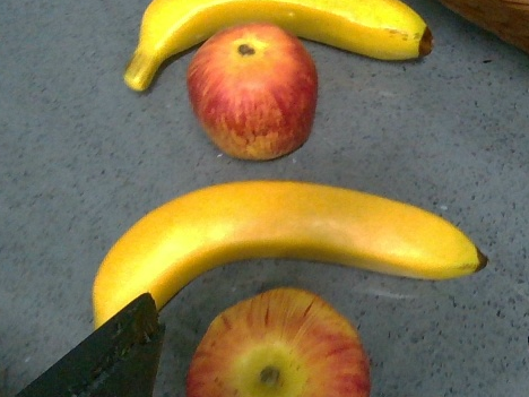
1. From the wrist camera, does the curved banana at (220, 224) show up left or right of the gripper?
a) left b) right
a)
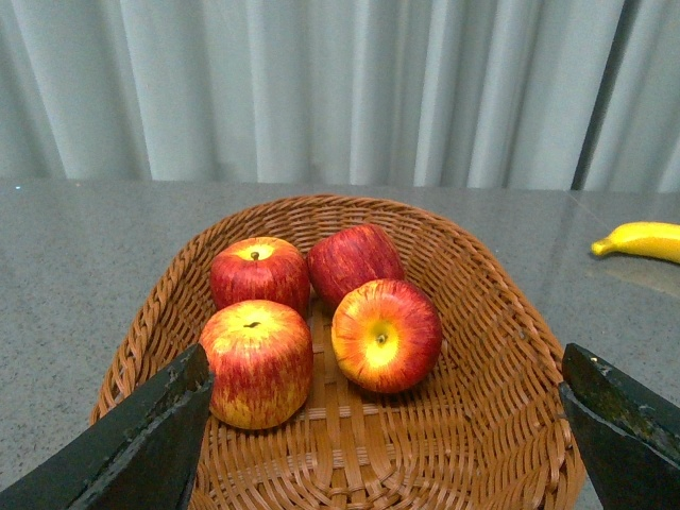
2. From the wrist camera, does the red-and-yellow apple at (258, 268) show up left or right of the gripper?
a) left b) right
a)
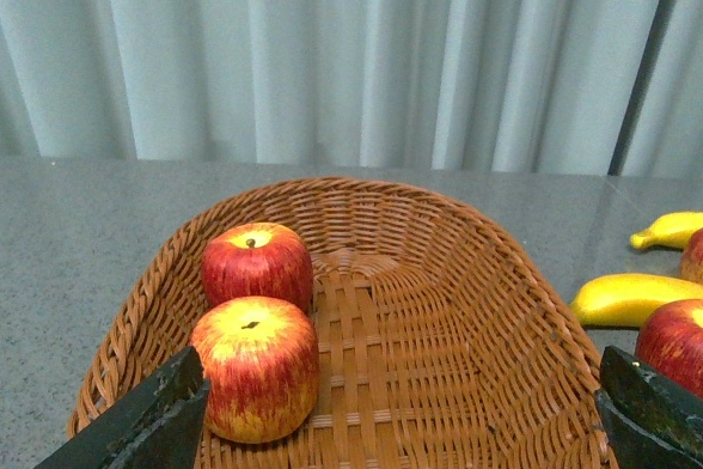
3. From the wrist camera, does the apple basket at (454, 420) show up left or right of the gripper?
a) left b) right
b)
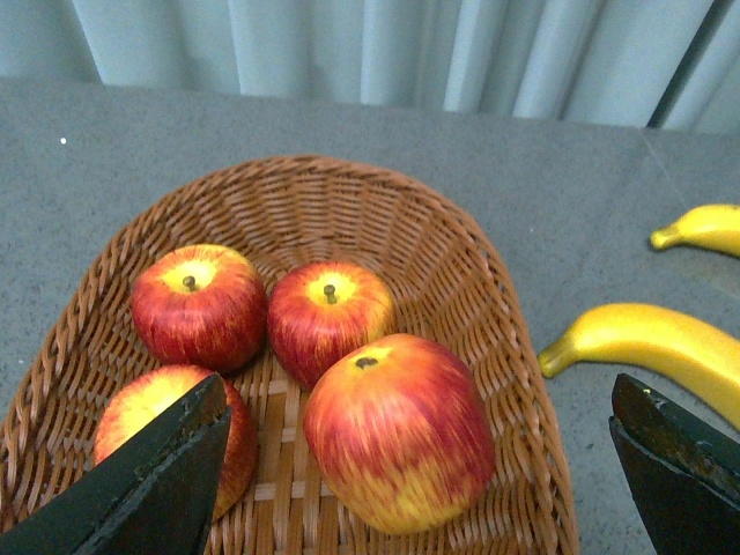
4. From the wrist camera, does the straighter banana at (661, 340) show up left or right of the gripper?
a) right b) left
a)
